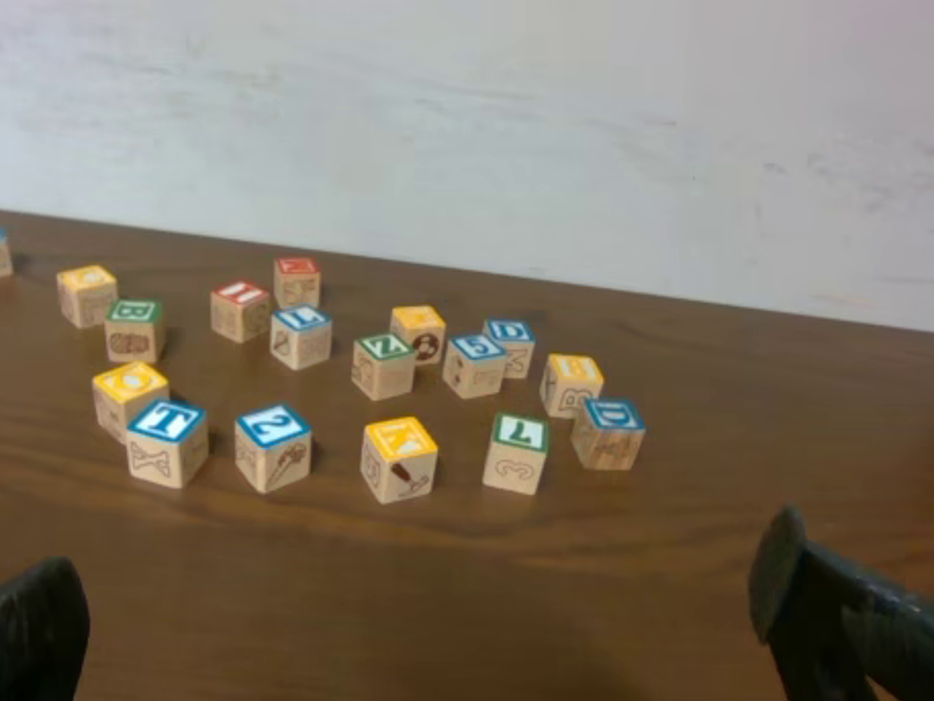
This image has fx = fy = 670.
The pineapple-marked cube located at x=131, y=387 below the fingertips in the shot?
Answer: No.
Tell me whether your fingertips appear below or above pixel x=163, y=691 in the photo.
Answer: Above.
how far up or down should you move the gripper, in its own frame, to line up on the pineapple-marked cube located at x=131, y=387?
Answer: 8.6 cm down.
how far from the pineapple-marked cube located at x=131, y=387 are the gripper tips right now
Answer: Around 29.8 cm.
